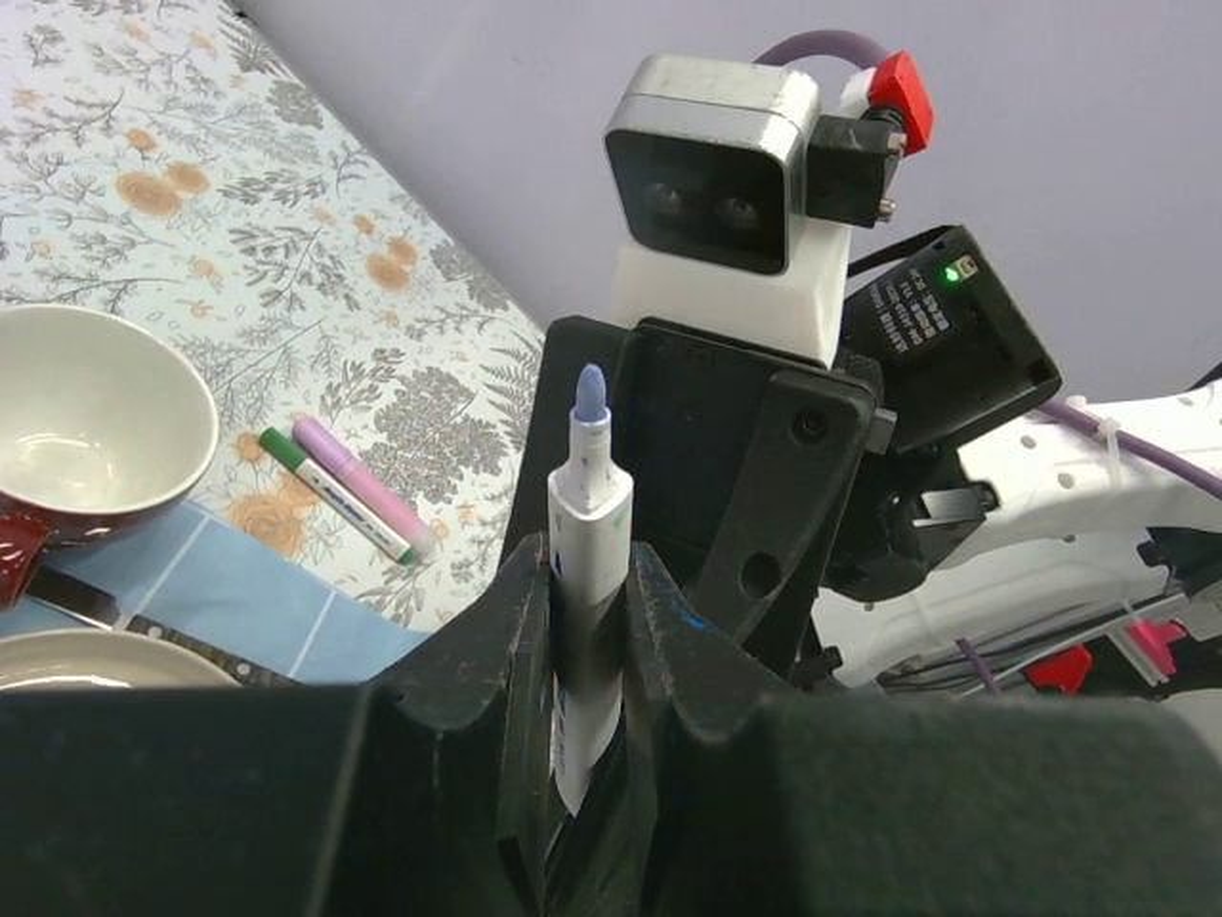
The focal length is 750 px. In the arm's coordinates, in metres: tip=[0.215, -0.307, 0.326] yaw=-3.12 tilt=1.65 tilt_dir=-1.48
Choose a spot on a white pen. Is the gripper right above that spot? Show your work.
White pen: at (594, 499)
Where the gripper would land: (151, 900)
Gap right in the picture ≈ -0.021 m, after correcting for the viewing angle (in raw pixels, the point is right of the landing spot)
Gap up in the picture ≈ -0.020 m, after correcting for the viewing angle (in raw pixels, the point is above the landing spot)
Picture right, in the arm's axes = (cos(yaw), sin(yaw)) = (cos(-3.12), sin(-3.12)) = (-1.000, -0.022)
Picture up, in the arm's axes = (-sin(yaw), cos(yaw)) = (0.022, -1.000)
Move = gap right × picture right + gap up × picture up = -0.021 × (-1.000, -0.022) + (-0.020) × (0.022, -1.000) = (0.021, 0.020) m
Target = tip + move = (0.215, -0.307) + (0.021, 0.020) = (0.236, -0.287) m
Distance to move = √(0.021² + 0.020²) = 0.029 m
Lined up (within 0.02 m)? 0.029 ≥ 0.02, so no
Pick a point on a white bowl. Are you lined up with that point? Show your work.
White bowl: at (77, 432)
Where the gripper would land: (151, 900)
Gap right in the picture ≈ -0.123 m
Gap up in the picture ≈ 0.189 m
Picture right, in the arm's axes = (cos(yaw), sin(yaw)) = (cos(-3.12), sin(-3.12)) = (-1.000, -0.022)
Picture up, in the arm's axes = (-sin(yaw), cos(yaw)) = (0.022, -1.000)
Move = gap right × picture right + gap up × picture up = -0.123 × (-1.000, -0.022) + 0.189 × (0.022, -1.000) = (0.127, -0.186) m
Target = tip + move = (0.215, -0.307) + (0.127, -0.186) = (0.342, -0.493) m
Distance to move = √(0.127² + (-0.186)²) = 0.225 m
Lined up (within 0.02 m)? 0.225 ≥ 0.02, so no
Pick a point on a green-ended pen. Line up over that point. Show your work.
Green-ended pen: at (325, 488)
Where the gripper would land: (151, 900)
Gap right in the picture ≈ 0.006 m
Gap up in the picture ≈ 0.233 m
Picture right, in the arm's axes = (cos(yaw), sin(yaw)) = (cos(-3.12), sin(-3.12)) = (-1.000, -0.022)
Picture up, in the arm's axes = (-sin(yaw), cos(yaw)) = (0.022, -1.000)
Move = gap right × picture right + gap up × picture up = 0.006 × (-1.000, -0.022) + 0.233 × (0.022, -1.000) = (-0.001, -0.233) m
Target = tip + move = (0.215, -0.307) + (-0.001, -0.233) = (0.214, -0.540) m
Distance to move = √((-0.001)² + (-0.233)²) = 0.233 m
Lined up before the move (within 0.02 m)? 0.233 ≥ 0.02, so no
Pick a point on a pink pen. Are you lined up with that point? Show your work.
Pink pen: at (365, 482)
Where the gripper would land: (151, 900)
Gap right in the picture ≈ 0.026 m
Gap up in the picture ≈ 0.243 m
Picture right, in the arm's axes = (cos(yaw), sin(yaw)) = (cos(-3.12), sin(-3.12)) = (-1.000, -0.022)
Picture up, in the arm's axes = (-sin(yaw), cos(yaw)) = (0.022, -1.000)
Move = gap right × picture right + gap up × picture up = 0.026 × (-1.000, -0.022) + 0.243 × (0.022, -1.000) = (-0.021, -0.244) m
Target = tip + move = (0.215, -0.307) + (-0.021, -0.244) = (0.194, -0.551) m
Distance to move = √((-0.021)² + (-0.244)²) = 0.245 m
Lined up (within 0.02 m)? 0.245 ≥ 0.02, so no
